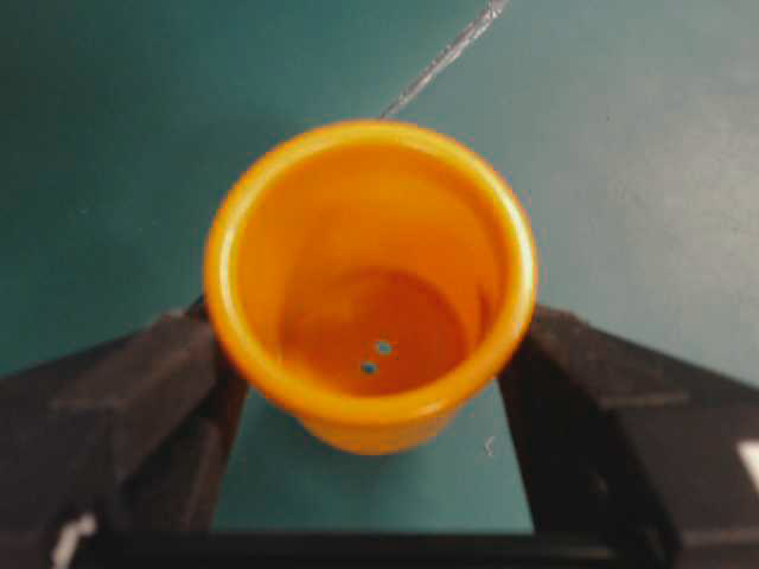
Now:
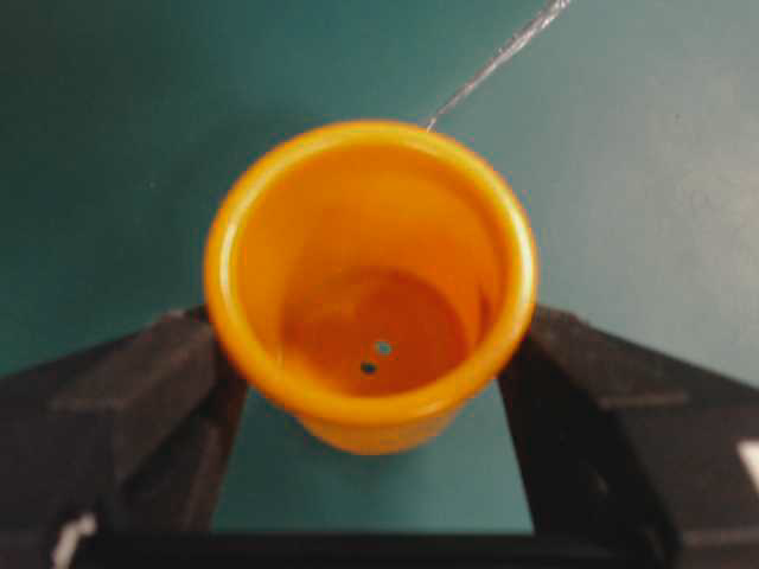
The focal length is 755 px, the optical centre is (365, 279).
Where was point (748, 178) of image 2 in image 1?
[677, 176]
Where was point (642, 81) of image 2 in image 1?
[571, 85]
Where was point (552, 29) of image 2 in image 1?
[482, 38]
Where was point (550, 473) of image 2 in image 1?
on the gripper
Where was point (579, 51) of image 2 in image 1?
[509, 59]
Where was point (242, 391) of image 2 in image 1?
on the gripper
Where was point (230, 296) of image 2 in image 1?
moved
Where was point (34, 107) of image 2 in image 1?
out of view
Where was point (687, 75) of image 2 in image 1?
[615, 77]
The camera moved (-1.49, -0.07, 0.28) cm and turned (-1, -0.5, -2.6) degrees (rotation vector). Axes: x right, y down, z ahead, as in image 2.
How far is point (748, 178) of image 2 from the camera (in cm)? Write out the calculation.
Same point in image 1: (677, 176)
Lens distortion: small
Corrected for the turn = (677, 176) rotated by (1, 0.5, 2.6) degrees = (690, 177)
Shift in x = 690 − 748 = -58 px
Pixels from centre = 690 − 365 = 325 px
Depth = (focal length × move right − pixels from centre × move ahead) / shift = (755 × (-1.49) − 325 × 0.28) / (-58) = (-1124.95 − 91) / (-58) = -1215.95 / (-58) = 21.0 cm
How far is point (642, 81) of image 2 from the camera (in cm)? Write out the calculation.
Same point in image 1: (571, 85)
Lens distortion: small
Corrected for the turn = (571, 85) rotated by (1, 0.5, 2.6) degrees = (588, 80)
Shift in x = 588 − 642 = -54 px
Pixels from centre = 588 − 365 = 223 px
Depth = (focal length × move right − pixels from centre × move ahead) / shift = (755 × (-1.49) − 223 × 0.28) / (-54) = (-1124.95 − 62.44) / (-54) = -1187.39 / (-54) = 22.0 cm
